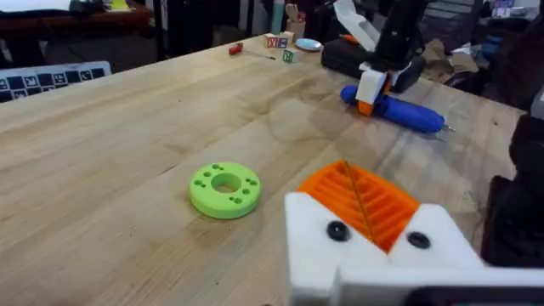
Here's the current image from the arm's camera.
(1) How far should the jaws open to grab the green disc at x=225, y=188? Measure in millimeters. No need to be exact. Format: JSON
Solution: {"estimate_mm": 86}
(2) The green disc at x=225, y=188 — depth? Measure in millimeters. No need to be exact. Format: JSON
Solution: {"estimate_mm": 404}
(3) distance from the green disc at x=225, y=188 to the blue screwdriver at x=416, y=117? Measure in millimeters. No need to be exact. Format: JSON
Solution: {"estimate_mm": 400}
